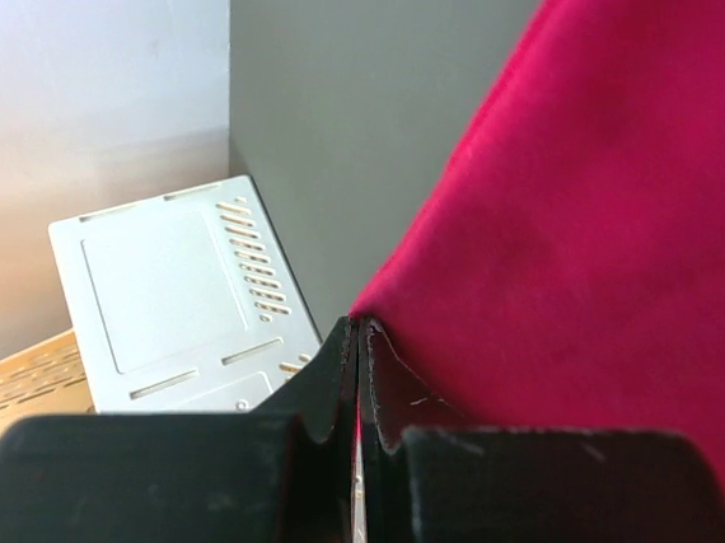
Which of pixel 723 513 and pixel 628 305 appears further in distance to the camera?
pixel 628 305

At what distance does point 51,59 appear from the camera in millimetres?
175

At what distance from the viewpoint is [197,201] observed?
226mm

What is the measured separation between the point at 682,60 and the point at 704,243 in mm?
26

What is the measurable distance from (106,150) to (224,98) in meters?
0.060

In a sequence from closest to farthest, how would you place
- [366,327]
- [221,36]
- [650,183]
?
1. [650,183]
2. [366,327]
3. [221,36]

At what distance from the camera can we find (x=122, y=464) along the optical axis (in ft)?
0.106

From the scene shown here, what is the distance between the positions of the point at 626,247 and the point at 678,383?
2.4 cm

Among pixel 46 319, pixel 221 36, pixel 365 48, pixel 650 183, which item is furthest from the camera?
pixel 46 319

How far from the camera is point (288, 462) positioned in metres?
0.036

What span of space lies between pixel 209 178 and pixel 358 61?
192mm

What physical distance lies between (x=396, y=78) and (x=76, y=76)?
15.0cm

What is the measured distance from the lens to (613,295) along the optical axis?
0.085 meters

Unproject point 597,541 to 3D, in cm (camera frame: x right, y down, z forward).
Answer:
(1.4, 1.6, 3.0)

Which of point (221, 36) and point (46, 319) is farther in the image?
point (46, 319)

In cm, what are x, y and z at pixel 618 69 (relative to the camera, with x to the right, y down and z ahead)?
(3.6, -2.8, 6.8)

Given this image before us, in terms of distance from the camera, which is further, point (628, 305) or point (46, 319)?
point (46, 319)

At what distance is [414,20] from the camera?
8.7 cm

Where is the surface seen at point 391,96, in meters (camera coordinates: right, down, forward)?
(0.006, -0.036, 0.102)

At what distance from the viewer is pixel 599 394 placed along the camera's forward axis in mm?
95

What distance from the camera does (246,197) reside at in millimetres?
231

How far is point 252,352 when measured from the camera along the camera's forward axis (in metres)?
0.205
